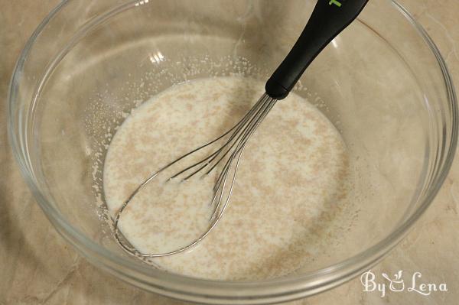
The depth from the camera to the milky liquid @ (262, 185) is 20.4 in.
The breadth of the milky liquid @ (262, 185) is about 6.1 in.
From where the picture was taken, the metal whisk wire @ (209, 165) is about 20.9 in away.
